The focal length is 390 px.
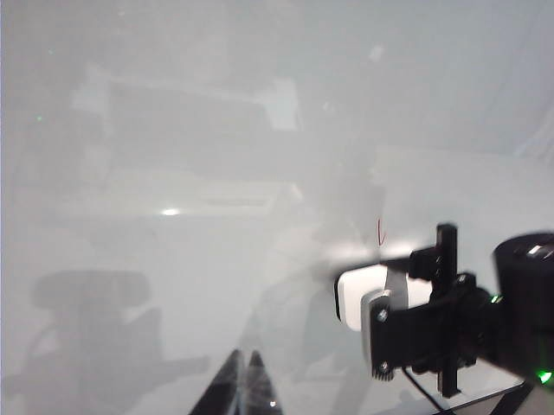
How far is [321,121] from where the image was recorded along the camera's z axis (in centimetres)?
33.8

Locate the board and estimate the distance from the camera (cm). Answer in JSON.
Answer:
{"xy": [173, 129], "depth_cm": 29.3}

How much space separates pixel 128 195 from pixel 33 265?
87 millimetres

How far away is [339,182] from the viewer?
376mm

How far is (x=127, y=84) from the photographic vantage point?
272 millimetres

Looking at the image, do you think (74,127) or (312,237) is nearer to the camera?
(74,127)

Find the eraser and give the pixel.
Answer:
(359, 296)

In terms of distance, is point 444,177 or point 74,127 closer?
point 74,127

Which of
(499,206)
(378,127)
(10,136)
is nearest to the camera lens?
(10,136)

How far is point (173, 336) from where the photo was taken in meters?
0.381

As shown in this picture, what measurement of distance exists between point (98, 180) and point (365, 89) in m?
0.230

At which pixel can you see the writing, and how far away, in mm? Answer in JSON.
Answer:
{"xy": [379, 231], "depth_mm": 431}

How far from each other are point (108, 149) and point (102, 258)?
3.57 inches

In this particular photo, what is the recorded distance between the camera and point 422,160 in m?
0.408

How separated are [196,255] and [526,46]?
39.1cm

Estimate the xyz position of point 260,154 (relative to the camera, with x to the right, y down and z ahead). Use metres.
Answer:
(-0.020, -0.045, 0.328)

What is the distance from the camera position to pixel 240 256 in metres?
0.368

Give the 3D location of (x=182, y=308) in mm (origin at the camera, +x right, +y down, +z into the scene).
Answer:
(-96, 94, 369)

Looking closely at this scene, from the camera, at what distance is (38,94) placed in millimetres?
254

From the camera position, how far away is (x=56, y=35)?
0.245 meters
